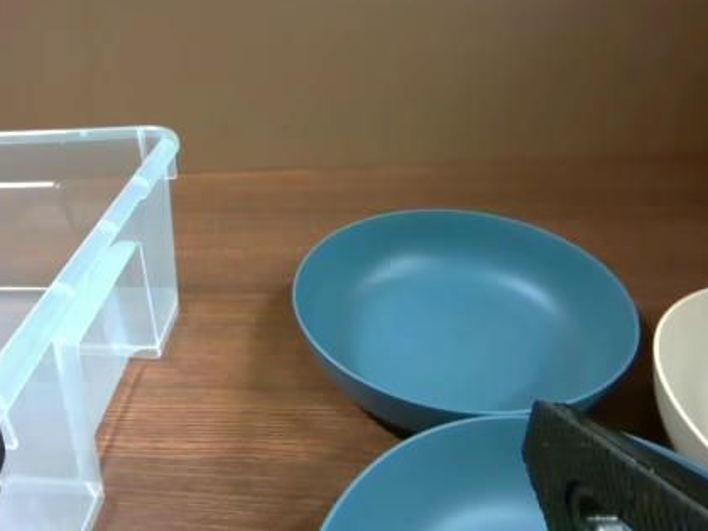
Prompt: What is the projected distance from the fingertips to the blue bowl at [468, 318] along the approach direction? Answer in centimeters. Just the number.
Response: 25.0

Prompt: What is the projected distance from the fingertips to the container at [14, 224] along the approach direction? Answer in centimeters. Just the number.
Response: 30.5

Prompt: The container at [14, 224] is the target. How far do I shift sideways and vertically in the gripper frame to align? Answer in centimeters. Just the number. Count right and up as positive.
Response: -20.2, -10.1

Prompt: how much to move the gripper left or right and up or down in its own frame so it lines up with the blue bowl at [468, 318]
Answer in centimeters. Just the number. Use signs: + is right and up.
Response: 13.2, -14.7

